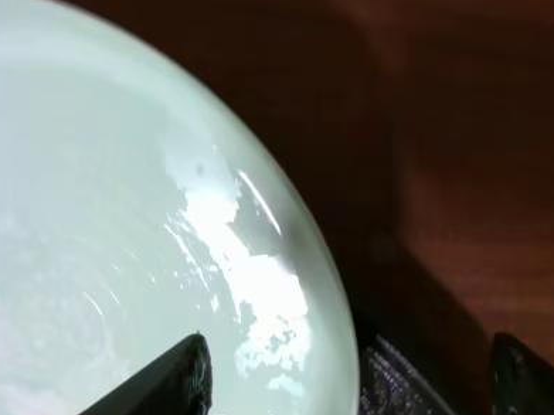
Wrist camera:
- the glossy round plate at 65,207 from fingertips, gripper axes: left: 9.1 cm, up: 0.8 cm and forward: 6.4 cm
